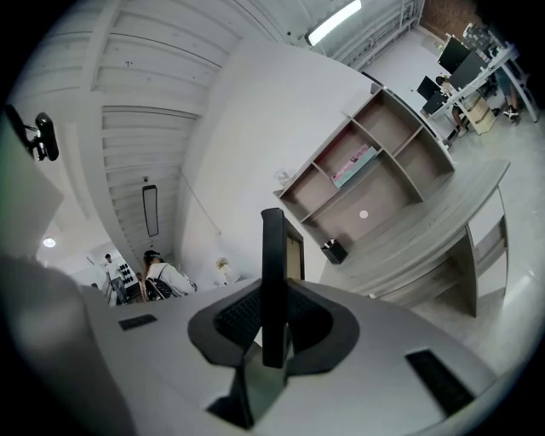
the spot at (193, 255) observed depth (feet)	8.0
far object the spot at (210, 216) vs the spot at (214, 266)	spot at (214, 266)
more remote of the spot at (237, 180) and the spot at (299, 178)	spot at (237, 180)
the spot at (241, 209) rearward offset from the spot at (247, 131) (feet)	0.9
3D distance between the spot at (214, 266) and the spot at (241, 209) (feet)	4.4
